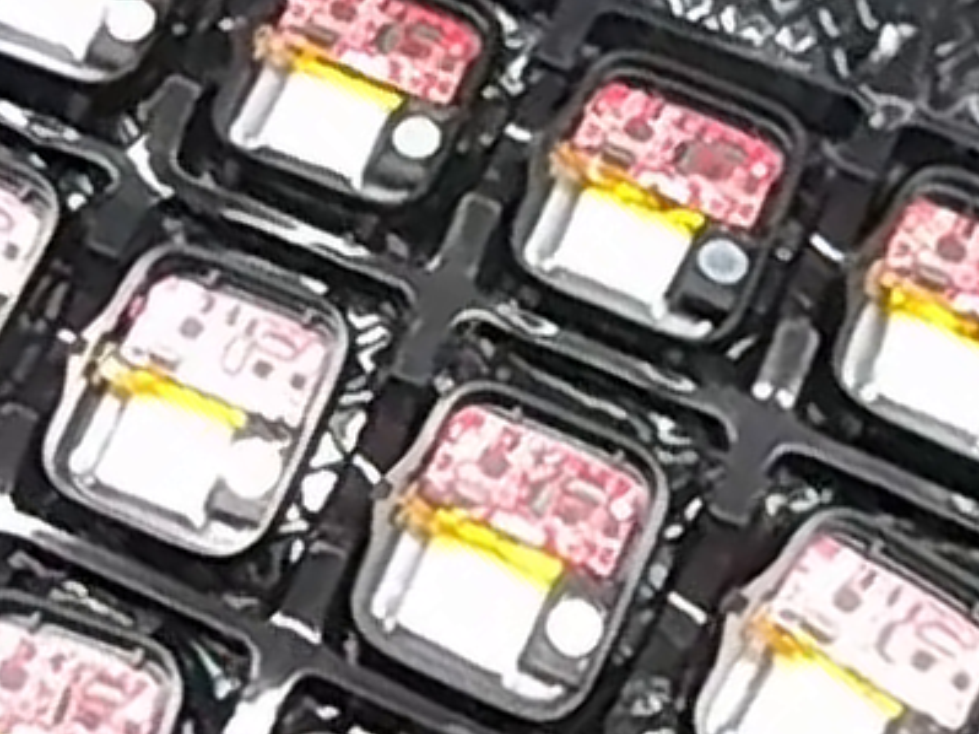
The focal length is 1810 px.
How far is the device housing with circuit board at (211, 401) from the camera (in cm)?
26.9
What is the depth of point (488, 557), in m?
0.257
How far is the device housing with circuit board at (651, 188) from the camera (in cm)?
27.6
